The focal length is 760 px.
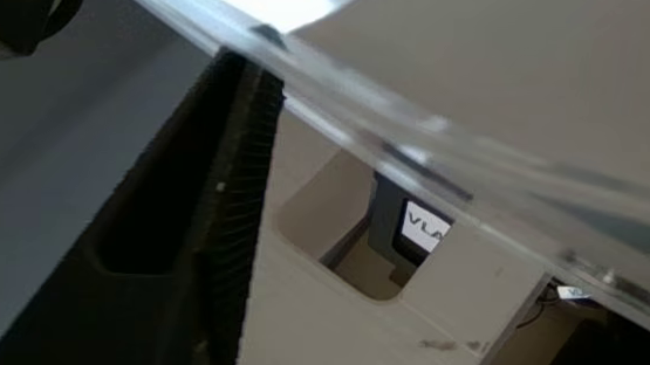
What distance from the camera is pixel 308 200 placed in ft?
1.126

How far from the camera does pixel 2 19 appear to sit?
20.1 cm

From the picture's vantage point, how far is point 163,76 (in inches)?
42.88

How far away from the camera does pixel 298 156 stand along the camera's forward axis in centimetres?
34.7

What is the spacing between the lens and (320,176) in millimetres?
342

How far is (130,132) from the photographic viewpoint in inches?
42.54

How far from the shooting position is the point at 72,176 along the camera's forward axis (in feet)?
3.465
